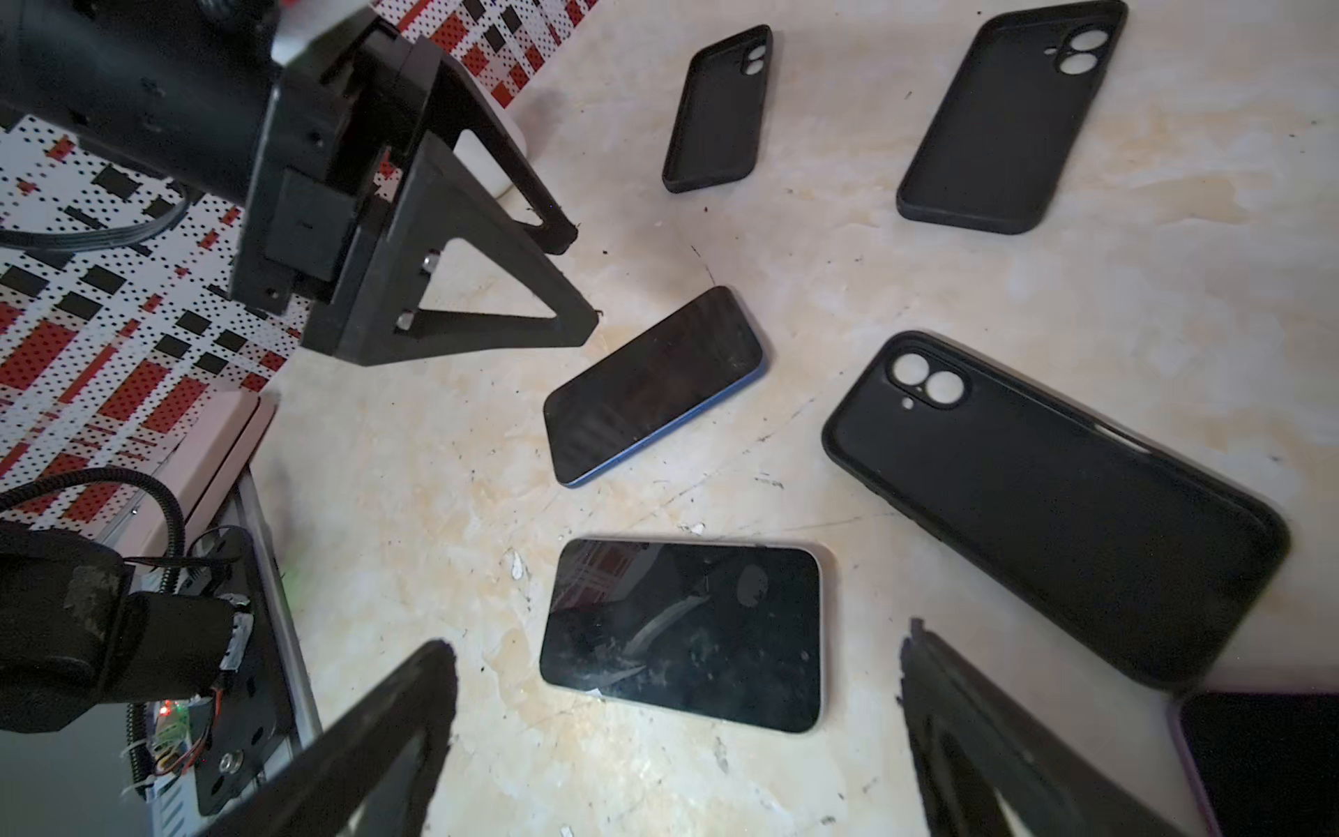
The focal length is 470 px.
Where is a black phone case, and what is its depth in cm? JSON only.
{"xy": [983, 176], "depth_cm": 26.2}
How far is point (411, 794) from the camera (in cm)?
8.0
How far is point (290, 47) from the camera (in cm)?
12.6
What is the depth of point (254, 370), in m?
0.545
